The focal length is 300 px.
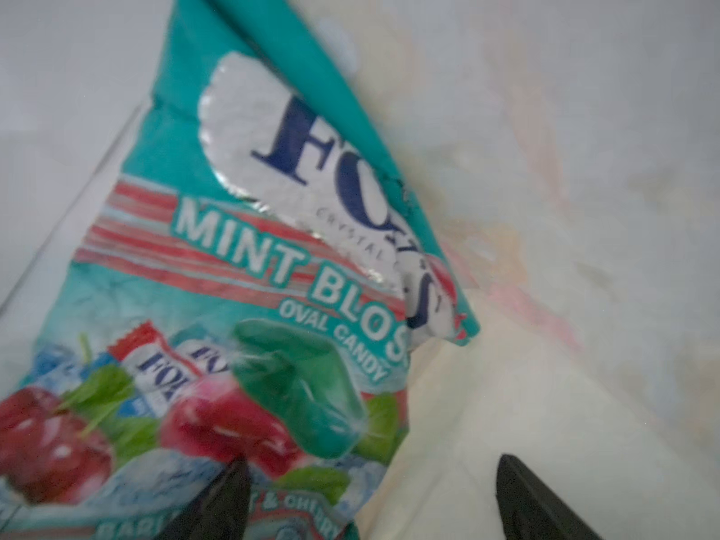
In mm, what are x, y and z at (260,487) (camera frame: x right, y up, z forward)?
(-33, -68, 99)

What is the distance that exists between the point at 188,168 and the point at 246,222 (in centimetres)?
1.6

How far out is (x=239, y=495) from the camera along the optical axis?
0.08 metres

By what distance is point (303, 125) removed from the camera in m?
0.08

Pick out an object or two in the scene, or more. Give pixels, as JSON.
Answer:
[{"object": "teal candy packet", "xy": [250, 290]}]

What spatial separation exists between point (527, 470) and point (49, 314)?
0.436ft

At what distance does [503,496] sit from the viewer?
0.266ft

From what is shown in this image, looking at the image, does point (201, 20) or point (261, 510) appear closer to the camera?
point (201, 20)

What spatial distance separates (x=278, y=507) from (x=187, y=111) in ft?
0.37

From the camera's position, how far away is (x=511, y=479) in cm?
7.6

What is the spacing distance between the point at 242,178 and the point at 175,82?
0.85 inches

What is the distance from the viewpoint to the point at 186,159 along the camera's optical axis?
73 millimetres

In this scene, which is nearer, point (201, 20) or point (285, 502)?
point (201, 20)

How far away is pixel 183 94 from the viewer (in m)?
0.07

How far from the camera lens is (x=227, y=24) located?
7.4 centimetres

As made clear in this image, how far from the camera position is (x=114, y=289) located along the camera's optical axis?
81 millimetres

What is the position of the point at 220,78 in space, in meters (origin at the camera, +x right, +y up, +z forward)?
(-0.030, 0.039, 0.071)
